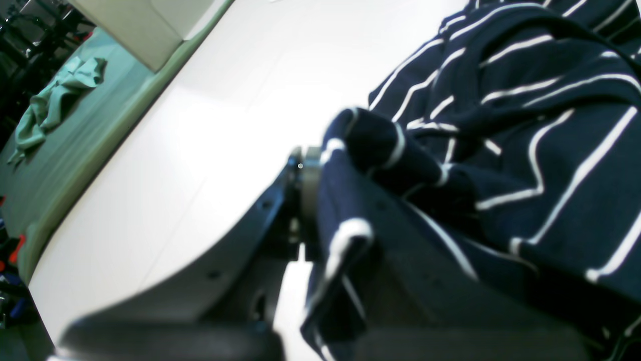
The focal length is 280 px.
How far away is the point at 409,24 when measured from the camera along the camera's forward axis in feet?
0.969

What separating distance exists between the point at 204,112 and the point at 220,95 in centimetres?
3.4

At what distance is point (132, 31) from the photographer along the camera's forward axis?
1.594 feet

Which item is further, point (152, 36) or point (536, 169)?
point (152, 36)

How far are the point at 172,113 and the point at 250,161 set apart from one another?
226 millimetres

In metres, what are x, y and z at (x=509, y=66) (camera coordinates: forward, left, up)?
(0.165, -0.113, 0.069)

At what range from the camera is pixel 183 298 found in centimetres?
5.1

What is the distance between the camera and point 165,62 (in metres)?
0.519

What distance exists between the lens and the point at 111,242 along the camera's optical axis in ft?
1.167

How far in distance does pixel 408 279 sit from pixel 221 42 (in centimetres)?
53.1

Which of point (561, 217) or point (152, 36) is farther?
point (152, 36)

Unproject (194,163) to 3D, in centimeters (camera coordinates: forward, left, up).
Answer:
(35.3, 16.3, 2.3)

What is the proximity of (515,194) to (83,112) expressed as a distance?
798 mm

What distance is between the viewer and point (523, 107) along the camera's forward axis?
0.506 ft

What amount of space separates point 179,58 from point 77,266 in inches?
14.71

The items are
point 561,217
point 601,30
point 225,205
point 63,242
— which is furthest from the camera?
point 63,242

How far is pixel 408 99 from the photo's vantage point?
22.0 centimetres

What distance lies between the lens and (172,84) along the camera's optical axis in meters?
0.491

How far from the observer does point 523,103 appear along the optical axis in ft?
0.513

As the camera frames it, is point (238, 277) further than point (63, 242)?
No

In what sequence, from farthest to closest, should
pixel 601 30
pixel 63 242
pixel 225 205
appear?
1. pixel 63 242
2. pixel 225 205
3. pixel 601 30

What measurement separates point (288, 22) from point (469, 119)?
341 mm

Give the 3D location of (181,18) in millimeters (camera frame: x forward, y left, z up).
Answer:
(527, 270, 314)
